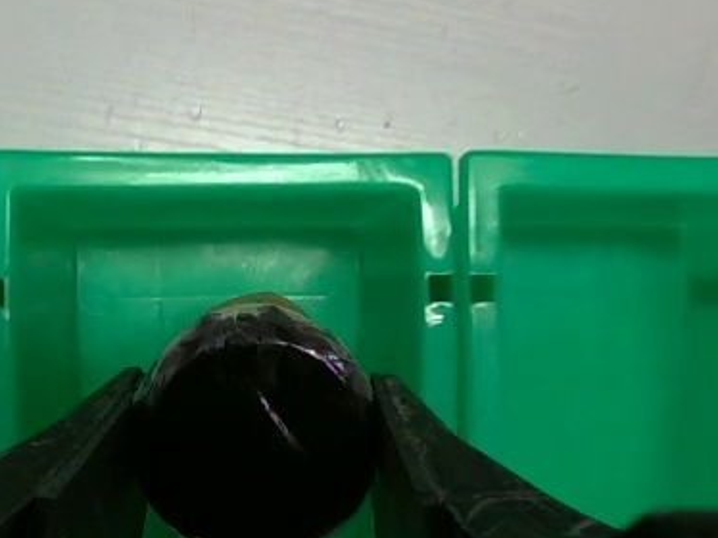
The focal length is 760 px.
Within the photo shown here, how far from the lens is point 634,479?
11.12 inches

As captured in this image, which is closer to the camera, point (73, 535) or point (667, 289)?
point (73, 535)

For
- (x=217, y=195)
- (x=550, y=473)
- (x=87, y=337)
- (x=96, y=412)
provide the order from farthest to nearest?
1. (x=550, y=473)
2. (x=87, y=337)
3. (x=217, y=195)
4. (x=96, y=412)

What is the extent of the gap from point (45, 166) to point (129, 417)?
86mm

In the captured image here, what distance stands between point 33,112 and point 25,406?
0.117 metres

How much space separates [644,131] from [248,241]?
153 mm

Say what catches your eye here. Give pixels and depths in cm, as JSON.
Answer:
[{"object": "dark round bottle", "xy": [256, 448], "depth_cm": 11.6}]

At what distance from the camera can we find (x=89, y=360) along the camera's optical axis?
0.818 ft

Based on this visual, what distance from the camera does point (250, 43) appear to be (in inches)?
10.55

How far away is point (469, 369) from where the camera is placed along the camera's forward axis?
7.60 inches

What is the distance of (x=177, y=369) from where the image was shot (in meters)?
0.115

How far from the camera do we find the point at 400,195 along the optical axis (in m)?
0.196

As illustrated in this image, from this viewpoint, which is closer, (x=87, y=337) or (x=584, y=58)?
(x=87, y=337)

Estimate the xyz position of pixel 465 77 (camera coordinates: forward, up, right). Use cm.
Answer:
(28.1, 6.9, 3.8)

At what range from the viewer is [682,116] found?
0.296 metres

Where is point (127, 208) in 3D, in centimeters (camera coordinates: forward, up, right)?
(19.9, 1.6, -6.2)

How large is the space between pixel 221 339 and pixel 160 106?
16.7 centimetres

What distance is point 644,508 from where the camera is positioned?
282mm
